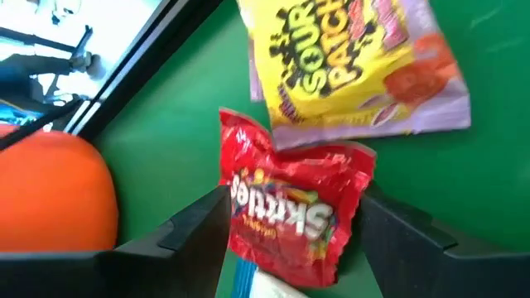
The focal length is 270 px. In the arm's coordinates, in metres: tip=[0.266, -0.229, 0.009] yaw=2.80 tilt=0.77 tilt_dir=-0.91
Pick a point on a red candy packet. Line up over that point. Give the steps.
Red candy packet: at (290, 207)
Going straight down, the gripper lands at: (296, 194)
Gap right in the image ≈ -0.004 m
Gap up in the image ≈ -0.006 m
Image right, in the arm's axes = (cos(yaw), sin(yaw)) = (cos(2.80), sin(2.80)) = (-0.942, 0.335)
Image up, in the arm's axes = (-sin(yaw), cos(yaw)) = (-0.335, -0.942)
Move = gap right × image right + gap up × image up = -0.004 × (-0.942, 0.335) + (-0.006) × (-0.335, -0.942) = (0.006, 0.004) m
Target = tip + move = (0.266, -0.229) + (0.006, 0.004) = (0.272, -0.225) m
Distance to move = √(0.006² + 0.004²) = 0.007 m
Already lined up (within 0.02 m)? 0.007 < 0.02, so yes
